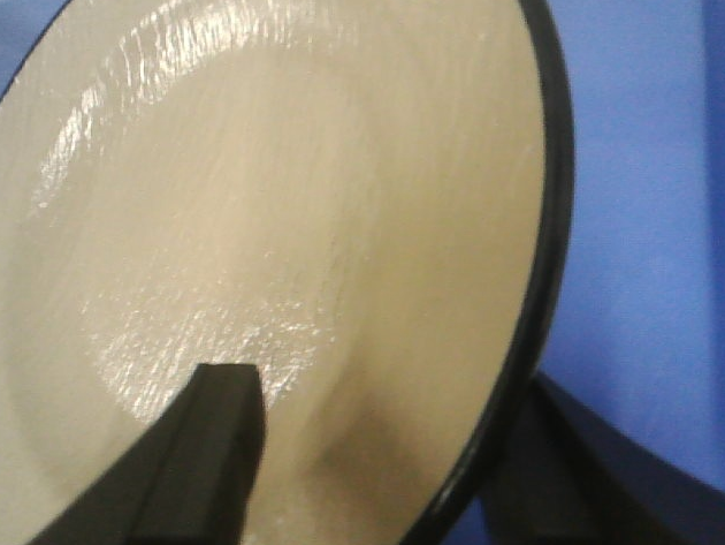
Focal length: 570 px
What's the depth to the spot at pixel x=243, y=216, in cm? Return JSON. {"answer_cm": 17.6}
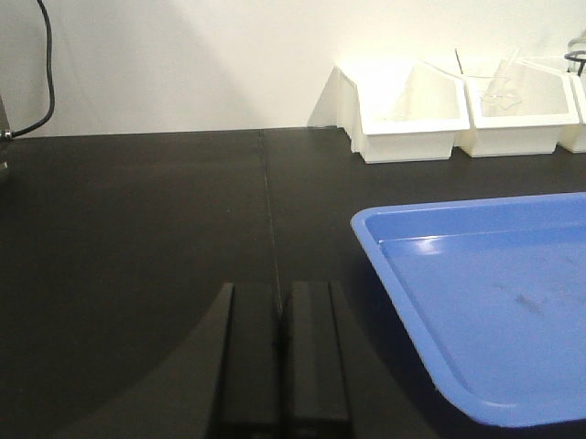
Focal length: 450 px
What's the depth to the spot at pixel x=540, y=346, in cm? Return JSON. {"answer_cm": 33.4}
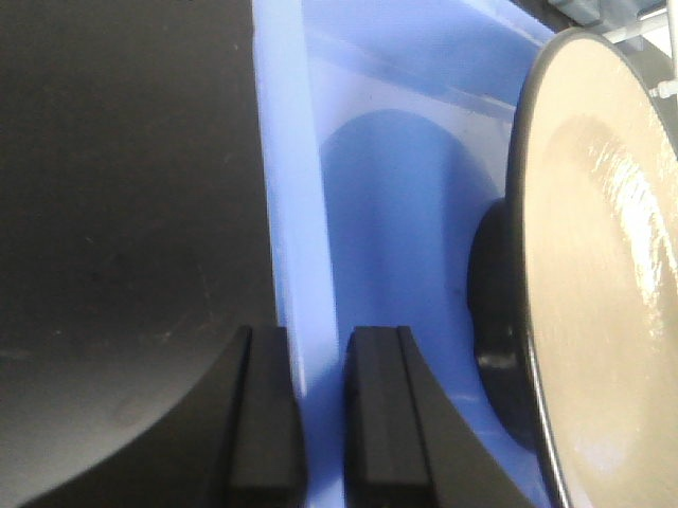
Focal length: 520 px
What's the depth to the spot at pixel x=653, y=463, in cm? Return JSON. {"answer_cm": 21.0}
